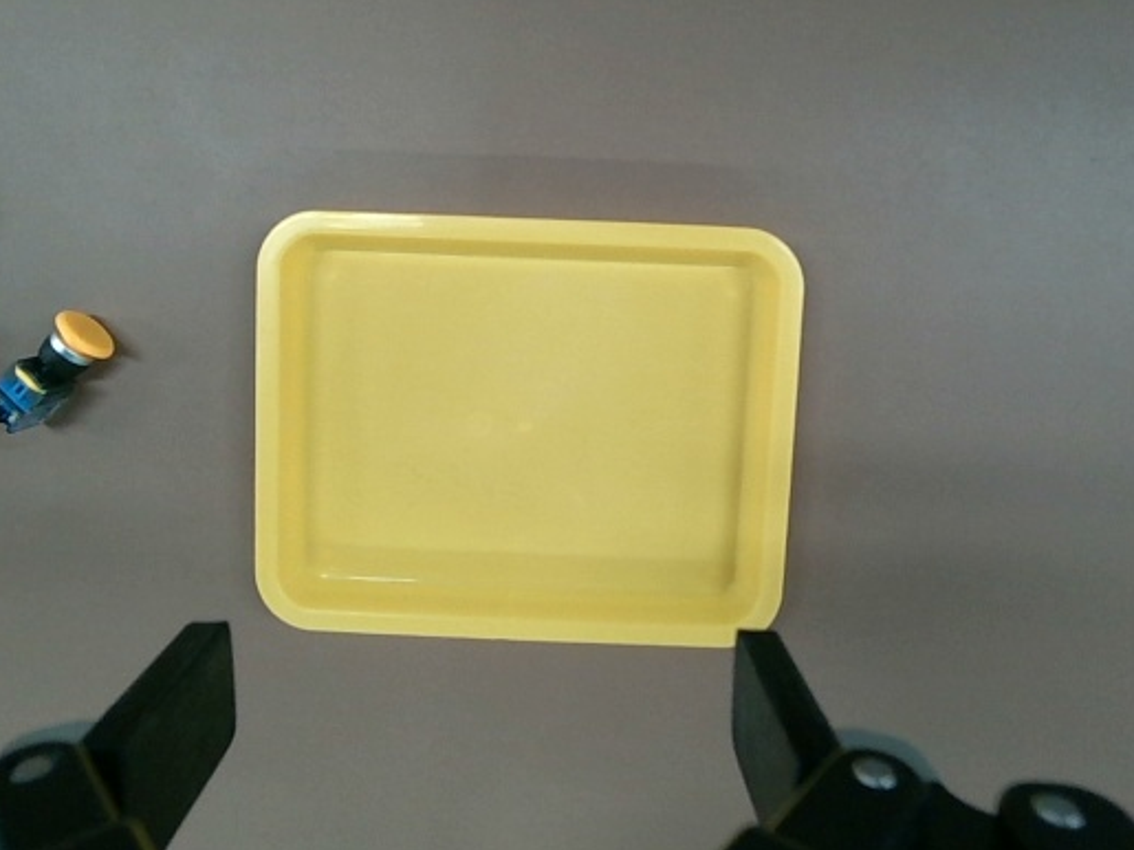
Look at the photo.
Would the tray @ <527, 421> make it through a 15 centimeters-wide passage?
no
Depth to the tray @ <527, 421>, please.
about 55.4 centimeters
